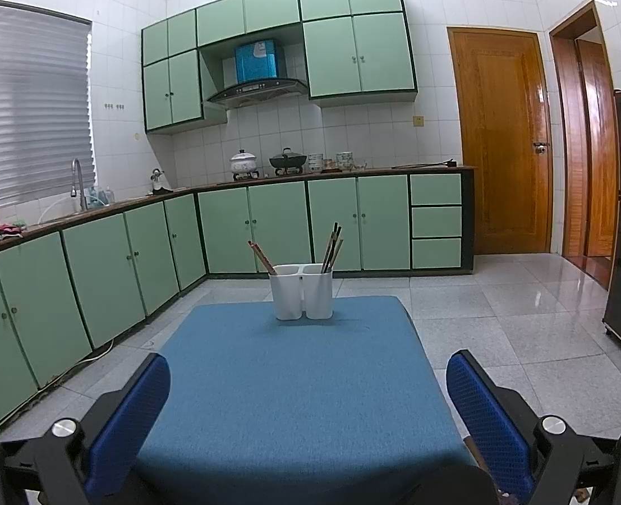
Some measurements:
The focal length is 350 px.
Is the surface at (x=99, y=1) set back farther from the camera than the white two-compartment utensil holder at pixel (x=300, y=293)?
yes
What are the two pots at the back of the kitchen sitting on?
They are sitting on stove burners on the counter.
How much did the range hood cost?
I can't tell the range hood's price from a photo.
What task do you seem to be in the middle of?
Possibly sorting or handling chopsticks
